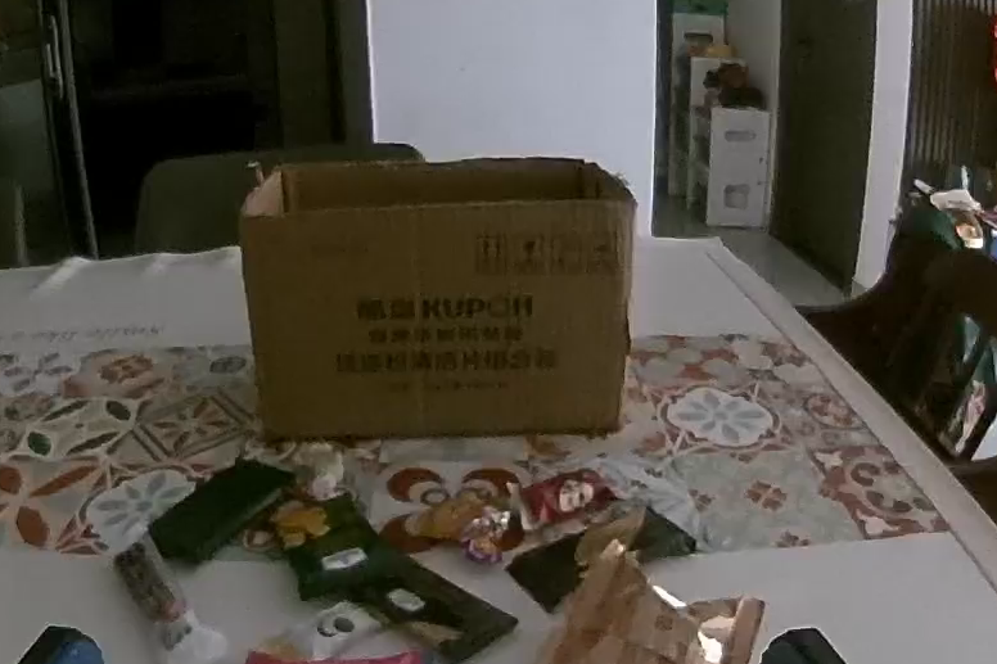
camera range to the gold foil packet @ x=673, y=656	29 centimeters
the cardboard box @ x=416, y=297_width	22 centimeters
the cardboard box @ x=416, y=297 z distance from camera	46 centimeters
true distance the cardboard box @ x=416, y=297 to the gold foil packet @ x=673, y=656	25 centimeters
